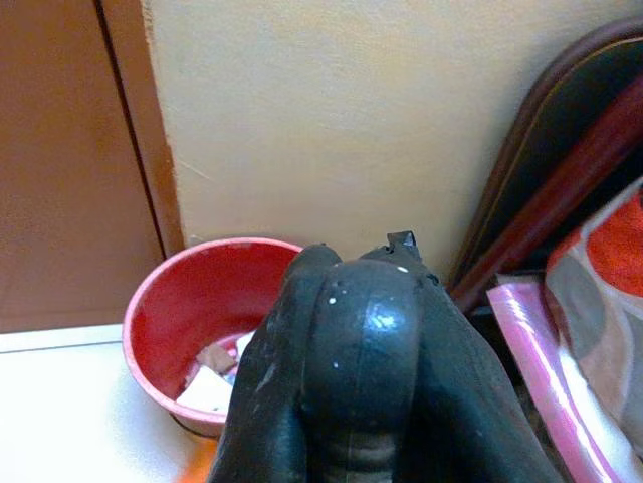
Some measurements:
<question>What's the camera's distance to pixel <311, 74>?</question>
<answer>That's 488 mm.</answer>
<question>Checking: how far is pixel <469, 31> from my camera right now?</question>
<answer>Around 478 mm.</answer>
<question>I'm checking: pixel <401, 76> further than 200 mm from the camera? Return a boolean.</question>
<answer>true</answer>
<question>Of pixel <131, 423> and pixel <362, 88>, which is a longer way from the camera?</question>
<answer>The more distant is pixel <131, 423>.</answer>
<question>please estimate depth for pixel <437, 95></question>
<answer>Approximately 540 mm.</answer>
<question>Need depth of pixel <191, 192> from the camera.</question>
<answer>I'd say 606 mm.</answer>
<question>Pixel <437, 95> is how far from pixel <311, 74>?</question>
<answer>About 173 mm.</answer>
